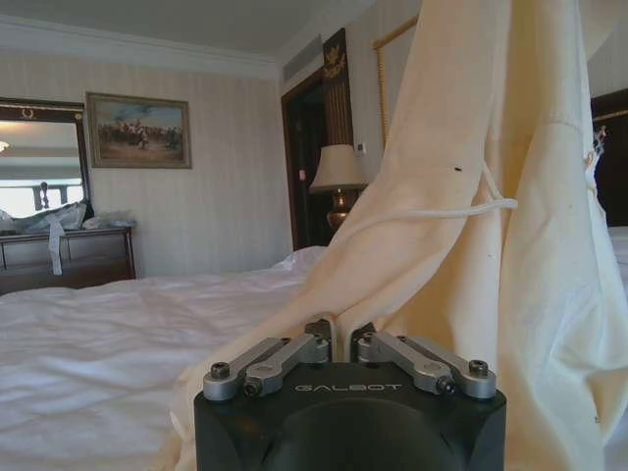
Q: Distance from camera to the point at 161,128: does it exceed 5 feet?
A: Yep.
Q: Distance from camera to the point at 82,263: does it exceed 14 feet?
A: Nope.
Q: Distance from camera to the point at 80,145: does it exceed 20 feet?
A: Nope.
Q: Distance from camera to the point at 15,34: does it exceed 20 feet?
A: Nope.
